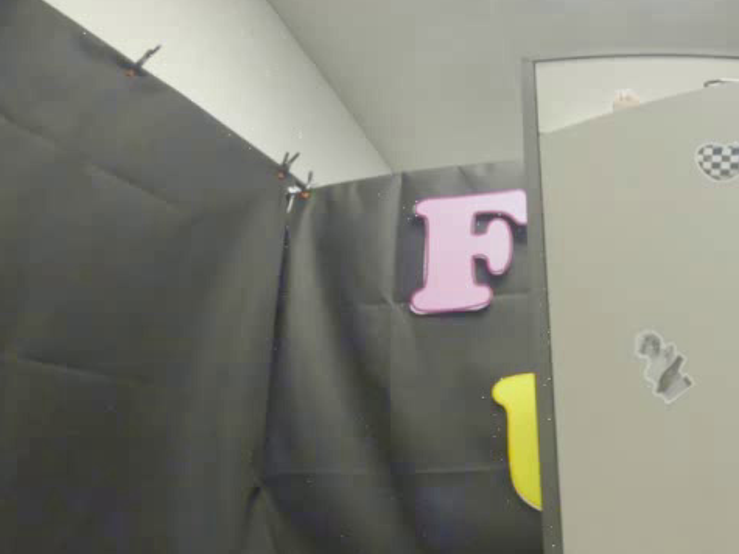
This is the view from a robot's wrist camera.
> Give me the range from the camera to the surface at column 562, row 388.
464 millimetres
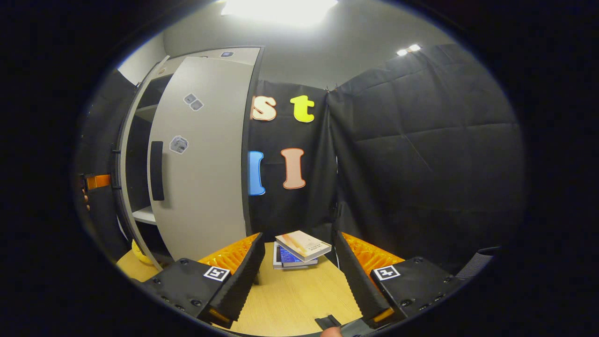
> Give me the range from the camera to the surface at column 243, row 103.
367 millimetres
